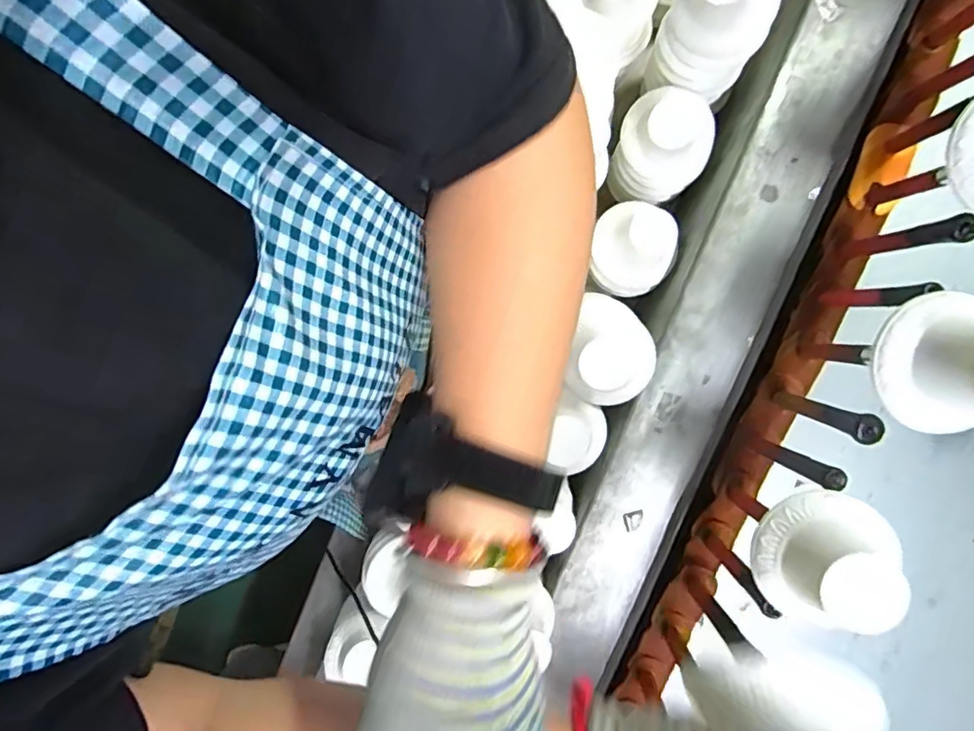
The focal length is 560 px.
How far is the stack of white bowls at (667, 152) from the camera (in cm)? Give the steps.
Edges: (660, 87), (659, 204)
True span: about 13.3 cm
Span in pixels = sqrt((660 - 659)^2 + (204 - 87)^2) = 117 px
Depth = focal length * true span / span in pixels = 560 * 13.3 / 117 = 63.7 cm
